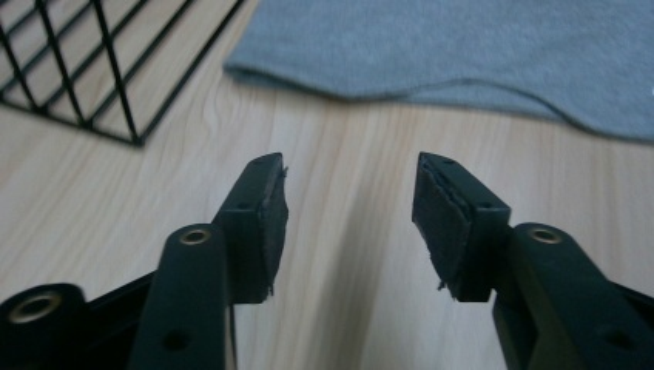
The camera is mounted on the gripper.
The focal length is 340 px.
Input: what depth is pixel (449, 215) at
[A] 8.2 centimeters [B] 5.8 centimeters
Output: A
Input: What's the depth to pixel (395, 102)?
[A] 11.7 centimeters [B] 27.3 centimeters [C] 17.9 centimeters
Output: C
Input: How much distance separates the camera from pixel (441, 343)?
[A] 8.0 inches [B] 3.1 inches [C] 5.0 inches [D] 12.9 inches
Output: C
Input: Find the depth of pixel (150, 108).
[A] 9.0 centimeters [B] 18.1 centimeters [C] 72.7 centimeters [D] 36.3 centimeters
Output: B
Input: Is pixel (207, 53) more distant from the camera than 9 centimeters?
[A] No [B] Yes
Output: B
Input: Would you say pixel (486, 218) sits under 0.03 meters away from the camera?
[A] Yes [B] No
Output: B
